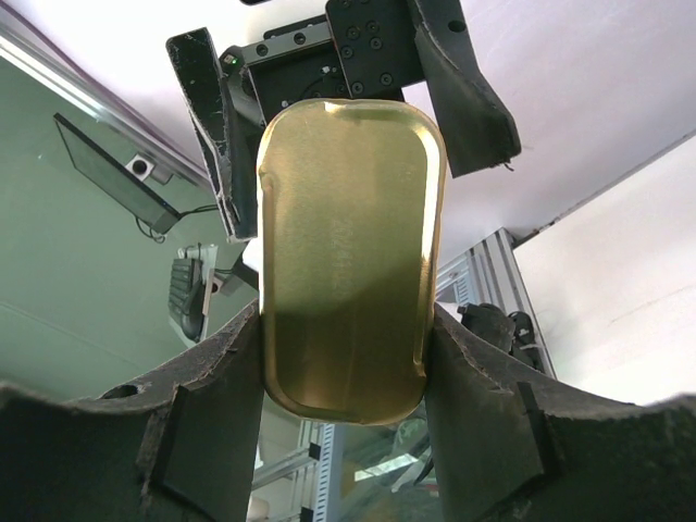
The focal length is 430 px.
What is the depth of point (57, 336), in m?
1.185
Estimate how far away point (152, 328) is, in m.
1.222
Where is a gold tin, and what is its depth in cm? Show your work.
Pixel: (351, 171)
Edges: (351, 100), (351, 422)
Span in the image = 422 - 100 = 322 px
Physical span ≈ 9.2 cm
Depth = focal length × physical span / span in the image = 430 × 9.2 / 322 = 12.3 cm
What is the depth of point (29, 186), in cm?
96.7
